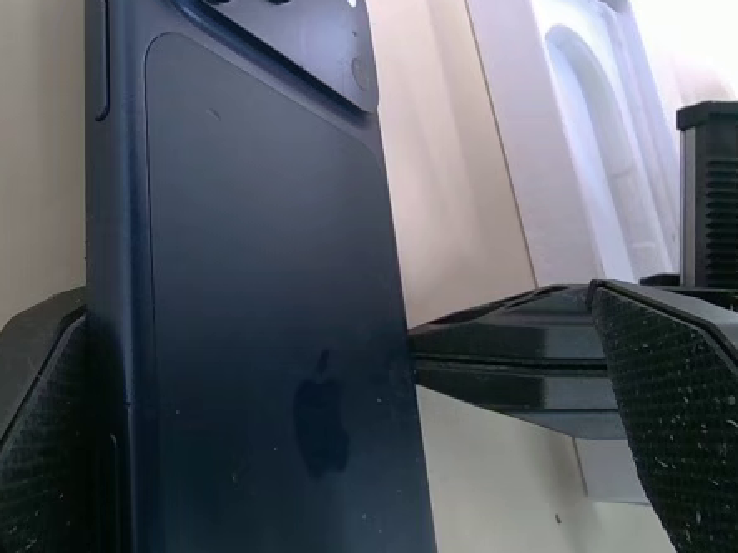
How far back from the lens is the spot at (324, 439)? ~112 mm
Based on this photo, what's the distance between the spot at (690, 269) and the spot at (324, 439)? ~110 mm
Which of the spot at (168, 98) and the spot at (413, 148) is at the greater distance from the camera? The spot at (413, 148)
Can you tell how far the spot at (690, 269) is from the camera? ~172 mm
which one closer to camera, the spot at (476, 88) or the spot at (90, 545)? The spot at (90, 545)
